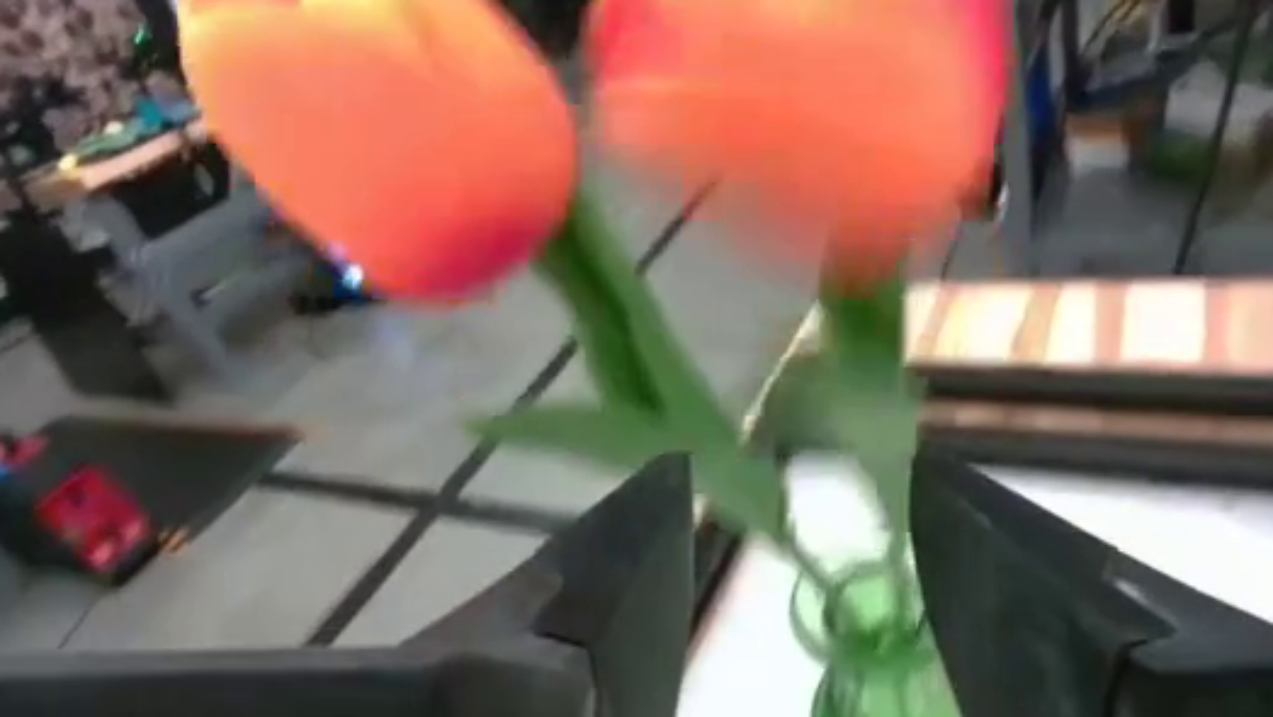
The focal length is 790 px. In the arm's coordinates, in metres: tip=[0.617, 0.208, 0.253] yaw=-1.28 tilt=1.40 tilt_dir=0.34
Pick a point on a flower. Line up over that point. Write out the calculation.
Flower: at (385, 105)
Spot straight below the gripper: (802, 492)
Offset right in the image: about -0.029 m
Offset up in the image: about -0.005 m (as if seen from straight overhead; perspective puts the point's pixel above the landing spot)
Image right, in the arm's axes = (cos(yaw), sin(yaw)) = (cos(-1.28), sin(-1.28)) = (0.287, -0.958)
Image up, in the arm's axes = (-sin(yaw), cos(yaw)) = (0.958, 0.287)
Move = offset right * image right + offset up * image up = -0.029 * (0.287, -0.958) + (-0.005) * (0.958, 0.287) = (-0.013, 0.026) m
New position = tip + move = (0.617, 0.208) + (-0.013, 0.026) = (0.604, 0.234) m
Length of the move = sqrt((-0.013)^2 + 0.026^2) = 0.029 m
Lined up to begin with (within 0.02 m)? 0.029 >= 0.02, so no
